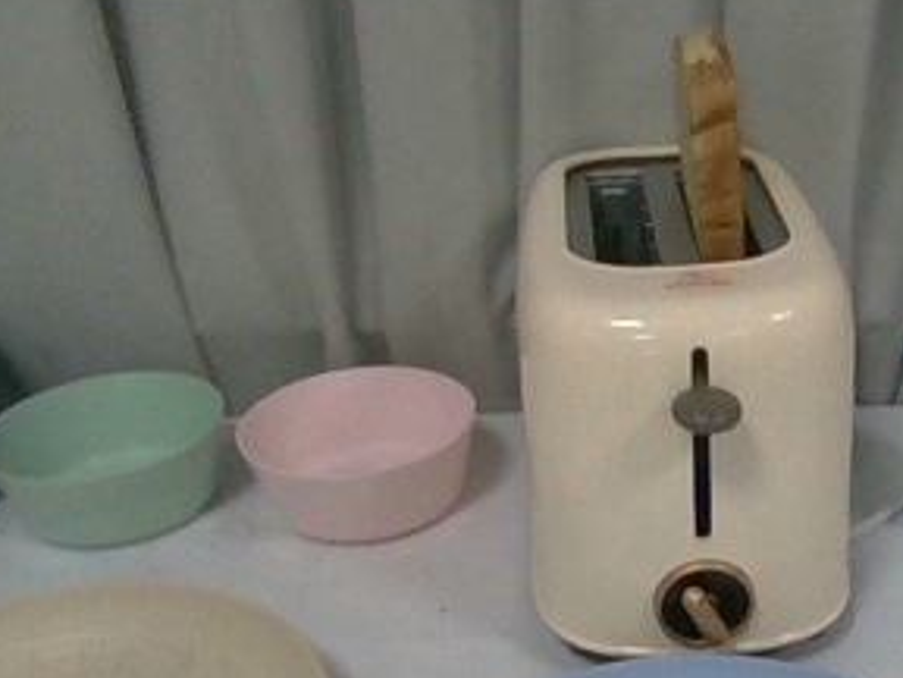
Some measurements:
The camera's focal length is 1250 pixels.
Which half of the photo would a careless crop have to discard to lose the green bowl near (152, 422), left or right?
=> Left
Before grasping, the arm should get the cream toaster into the image centre. Should the camera yaw right or left?
=> Right
